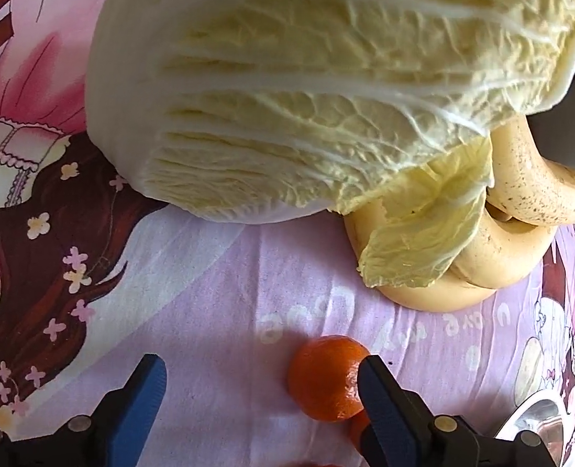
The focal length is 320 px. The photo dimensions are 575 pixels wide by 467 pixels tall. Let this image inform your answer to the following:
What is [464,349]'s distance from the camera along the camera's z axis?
23.1 centimetres

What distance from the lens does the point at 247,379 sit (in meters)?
0.163

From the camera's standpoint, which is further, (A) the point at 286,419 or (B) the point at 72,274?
(A) the point at 286,419

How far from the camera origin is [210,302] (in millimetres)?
168

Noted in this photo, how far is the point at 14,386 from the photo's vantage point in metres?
0.111

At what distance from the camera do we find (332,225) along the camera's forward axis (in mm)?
210

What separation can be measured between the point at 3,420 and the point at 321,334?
0.661 ft

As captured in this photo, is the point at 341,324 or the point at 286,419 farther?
the point at 341,324

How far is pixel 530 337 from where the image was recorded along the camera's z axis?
0.279 meters

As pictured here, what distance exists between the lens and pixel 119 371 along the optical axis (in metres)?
0.139

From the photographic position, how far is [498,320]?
0.260 m

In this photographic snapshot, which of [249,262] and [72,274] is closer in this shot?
[72,274]

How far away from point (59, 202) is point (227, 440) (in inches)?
6.54

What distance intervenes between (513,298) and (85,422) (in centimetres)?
37.1

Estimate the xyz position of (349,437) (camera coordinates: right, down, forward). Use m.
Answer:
(0.042, 0.127, 0.172)

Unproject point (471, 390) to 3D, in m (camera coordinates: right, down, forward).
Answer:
(0.167, 0.130, 0.225)

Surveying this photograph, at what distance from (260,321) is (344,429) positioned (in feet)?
0.298

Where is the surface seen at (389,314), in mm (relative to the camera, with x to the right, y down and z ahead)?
(72, 54, 209)

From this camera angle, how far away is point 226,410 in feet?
0.504

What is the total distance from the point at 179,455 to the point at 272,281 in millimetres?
114

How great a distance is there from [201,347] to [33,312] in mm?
97
